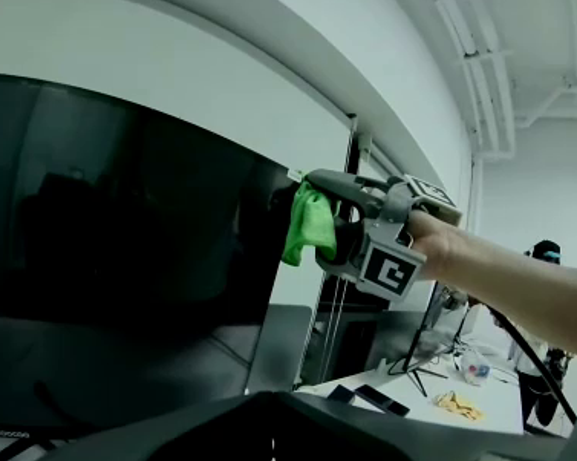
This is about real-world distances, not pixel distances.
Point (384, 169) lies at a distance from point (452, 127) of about 96.9 cm.
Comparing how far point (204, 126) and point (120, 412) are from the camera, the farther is point (204, 126).
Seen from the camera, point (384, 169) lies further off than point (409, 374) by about 45.2 cm.
